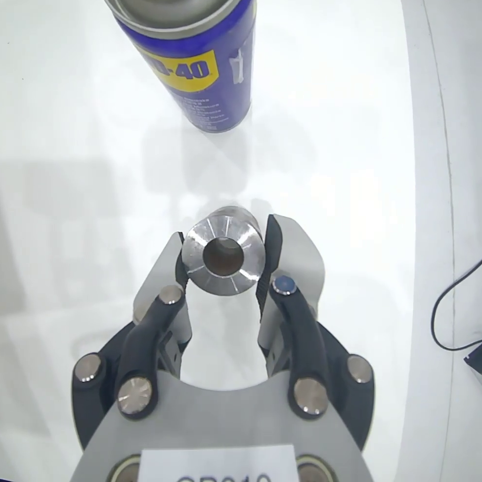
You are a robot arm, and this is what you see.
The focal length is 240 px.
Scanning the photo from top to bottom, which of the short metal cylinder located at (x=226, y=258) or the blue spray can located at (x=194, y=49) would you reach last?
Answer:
the short metal cylinder
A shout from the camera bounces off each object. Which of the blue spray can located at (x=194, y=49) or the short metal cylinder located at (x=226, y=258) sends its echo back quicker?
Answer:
the blue spray can
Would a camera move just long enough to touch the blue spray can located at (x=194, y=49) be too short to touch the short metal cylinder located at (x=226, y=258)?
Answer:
yes
